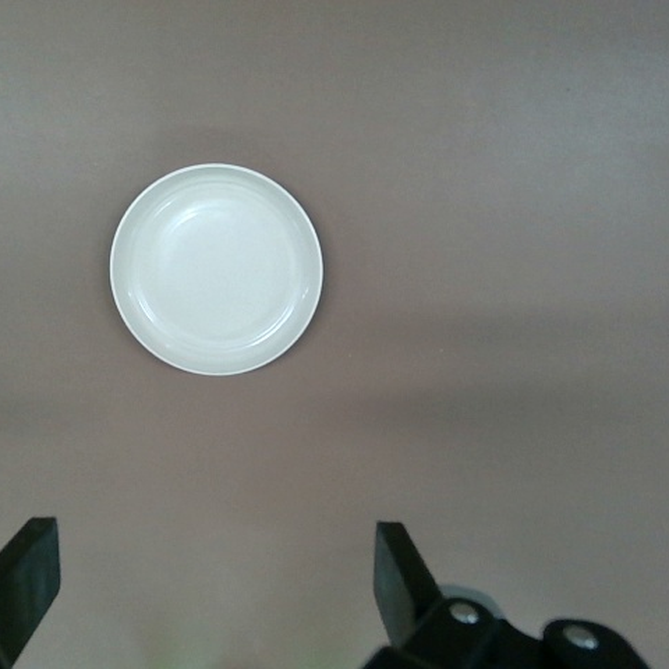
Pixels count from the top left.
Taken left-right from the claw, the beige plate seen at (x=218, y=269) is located 2.3 cm to the left.
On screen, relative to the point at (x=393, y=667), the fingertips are higher.
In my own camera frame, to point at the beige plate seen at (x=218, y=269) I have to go up.
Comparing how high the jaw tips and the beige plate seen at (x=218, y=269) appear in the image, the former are lower.
